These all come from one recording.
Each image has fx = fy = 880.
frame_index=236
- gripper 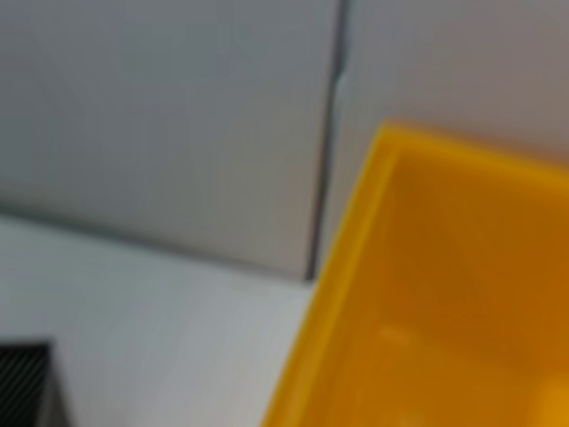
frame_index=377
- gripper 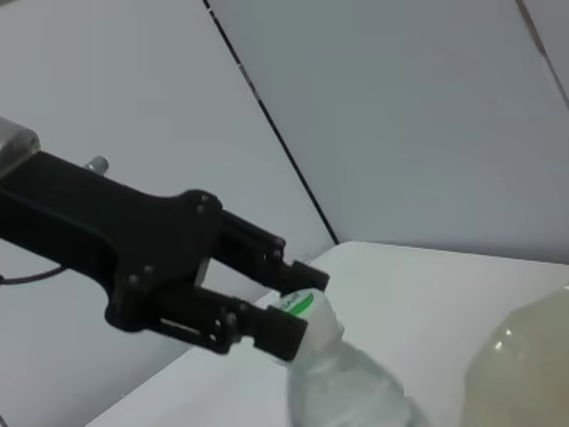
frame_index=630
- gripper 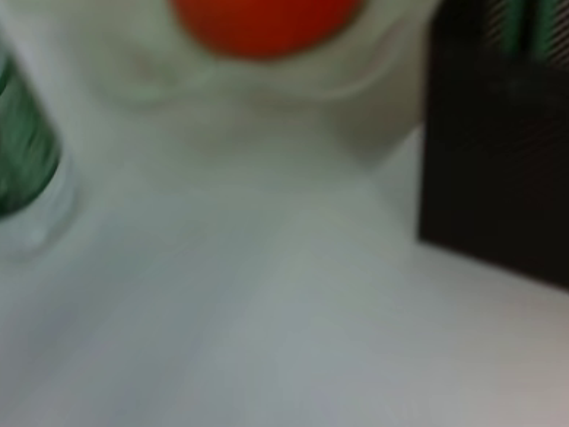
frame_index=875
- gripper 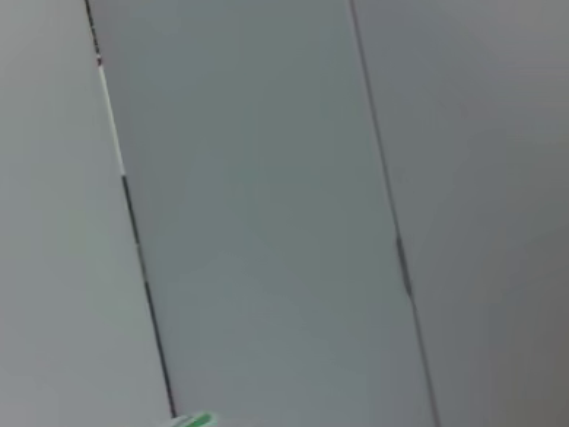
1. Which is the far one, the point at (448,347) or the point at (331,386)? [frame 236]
the point at (448,347)
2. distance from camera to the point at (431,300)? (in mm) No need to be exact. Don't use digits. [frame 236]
three hundred ninety-one millimetres
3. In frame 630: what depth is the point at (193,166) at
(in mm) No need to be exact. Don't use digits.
three hundred forty-three millimetres
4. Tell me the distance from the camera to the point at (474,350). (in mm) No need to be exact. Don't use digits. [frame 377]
six hundred forty-seven millimetres
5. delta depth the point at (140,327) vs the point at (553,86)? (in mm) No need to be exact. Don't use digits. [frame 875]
four hundred forty millimetres
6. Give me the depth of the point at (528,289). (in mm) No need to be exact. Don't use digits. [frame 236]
three hundred sixty-eight millimetres
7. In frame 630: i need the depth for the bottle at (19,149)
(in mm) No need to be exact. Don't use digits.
two hundred ninety-one millimetres
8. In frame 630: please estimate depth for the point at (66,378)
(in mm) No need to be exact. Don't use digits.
two hundred ninety-nine millimetres
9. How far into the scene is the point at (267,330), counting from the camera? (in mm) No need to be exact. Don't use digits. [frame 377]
three hundred seventy millimetres
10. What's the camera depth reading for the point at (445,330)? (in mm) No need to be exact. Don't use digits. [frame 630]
two hundred ninety-seven millimetres
